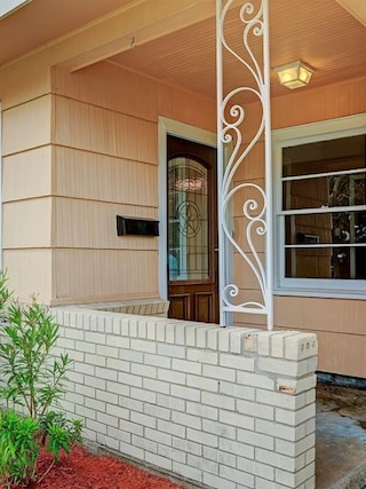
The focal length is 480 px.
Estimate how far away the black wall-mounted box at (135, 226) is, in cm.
372.8
